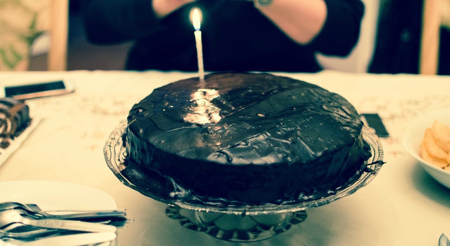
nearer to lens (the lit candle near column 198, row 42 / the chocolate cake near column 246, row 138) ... The chocolate cake.
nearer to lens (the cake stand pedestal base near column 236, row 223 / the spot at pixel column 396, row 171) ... The cake stand pedestal base near column 236, row 223.
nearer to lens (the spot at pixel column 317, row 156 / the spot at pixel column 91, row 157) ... The spot at pixel column 317, row 156.
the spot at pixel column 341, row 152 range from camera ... 44.7 cm.
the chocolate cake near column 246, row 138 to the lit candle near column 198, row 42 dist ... 17.8 cm.
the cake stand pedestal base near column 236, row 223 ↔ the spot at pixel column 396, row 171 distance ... 21.5 cm.
